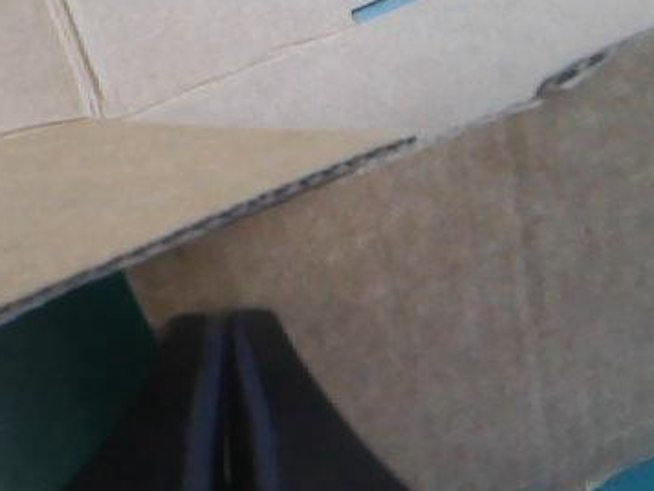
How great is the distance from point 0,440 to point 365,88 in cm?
10.4

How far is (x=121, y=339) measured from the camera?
18.4 centimetres

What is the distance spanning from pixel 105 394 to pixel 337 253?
6.1 centimetres

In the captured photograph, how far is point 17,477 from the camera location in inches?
7.12

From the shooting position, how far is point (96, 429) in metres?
0.18

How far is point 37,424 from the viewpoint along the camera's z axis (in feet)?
0.60

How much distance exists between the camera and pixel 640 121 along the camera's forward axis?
0.566 ft

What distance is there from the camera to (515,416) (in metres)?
0.18

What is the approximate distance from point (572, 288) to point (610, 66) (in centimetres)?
4.1

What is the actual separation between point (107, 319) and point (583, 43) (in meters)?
0.12

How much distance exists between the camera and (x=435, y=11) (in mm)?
195

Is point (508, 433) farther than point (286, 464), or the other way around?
point (508, 433)

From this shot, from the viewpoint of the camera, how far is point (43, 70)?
184 mm

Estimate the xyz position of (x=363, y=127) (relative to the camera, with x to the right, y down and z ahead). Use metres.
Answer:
(0.008, -0.025, 0.192)

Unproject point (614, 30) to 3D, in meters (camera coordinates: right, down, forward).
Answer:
(0.061, -0.046, 0.200)

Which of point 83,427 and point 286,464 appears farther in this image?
point 83,427

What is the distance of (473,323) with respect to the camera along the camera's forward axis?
0.17 meters

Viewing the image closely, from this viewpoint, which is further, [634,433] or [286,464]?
[634,433]

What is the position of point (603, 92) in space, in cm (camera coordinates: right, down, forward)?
(5.0, -2.8, 17.0)

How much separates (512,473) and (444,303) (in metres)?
0.04
